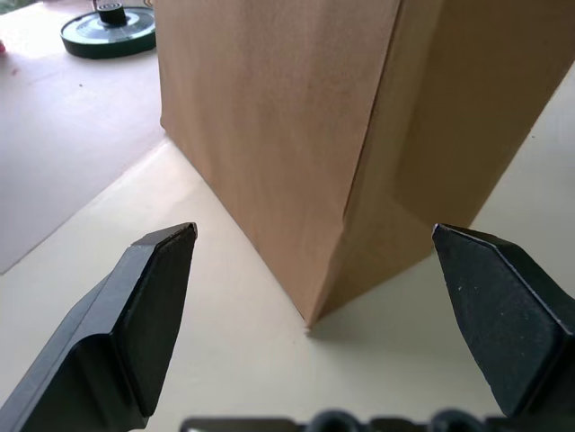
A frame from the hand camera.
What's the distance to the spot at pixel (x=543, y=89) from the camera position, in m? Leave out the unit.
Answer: 0.118
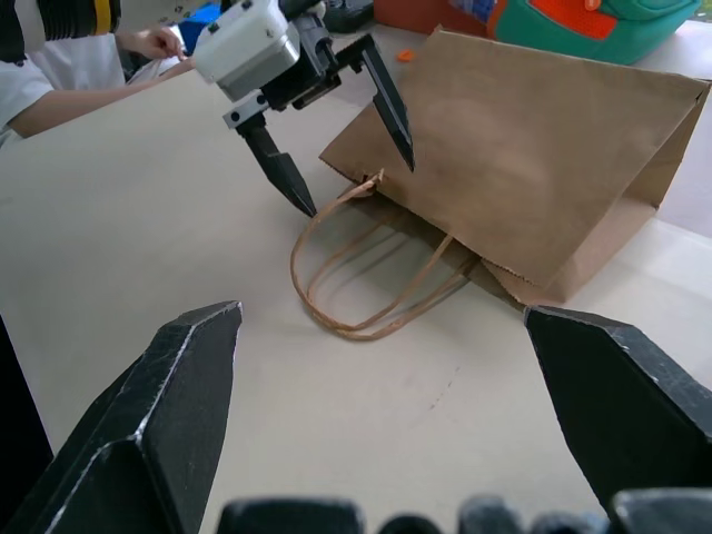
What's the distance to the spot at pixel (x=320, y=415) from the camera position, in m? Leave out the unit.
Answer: 0.237
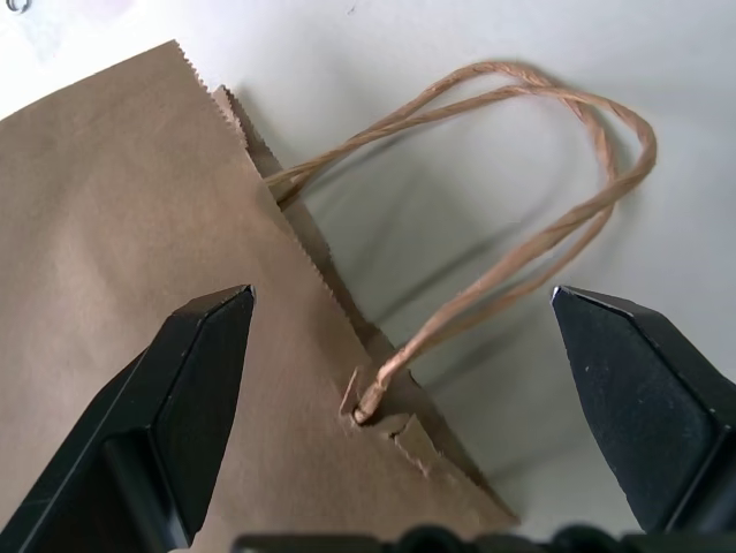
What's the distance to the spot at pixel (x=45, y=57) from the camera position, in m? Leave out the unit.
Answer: 0.224
